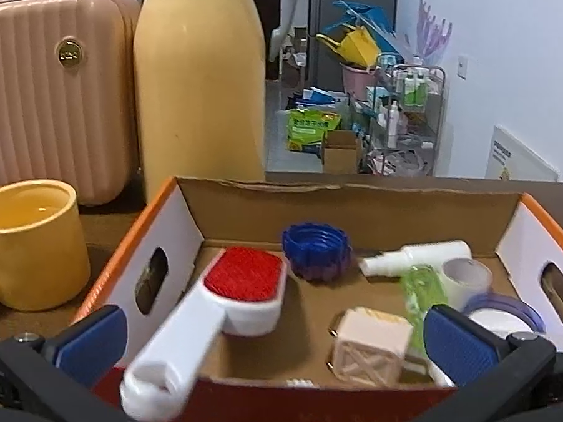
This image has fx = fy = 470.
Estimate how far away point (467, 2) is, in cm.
164.5
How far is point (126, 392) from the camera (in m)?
0.160
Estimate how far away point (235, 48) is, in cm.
43.3
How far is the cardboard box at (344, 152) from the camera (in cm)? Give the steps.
True span ≈ 18.2 cm
Endpoints: (321, 152), (361, 152)
Span in the image = 361 - 321 = 40 px
Depth = focal length * true span / span in the image = 470 * 18.2 / 40 = 213.8 cm
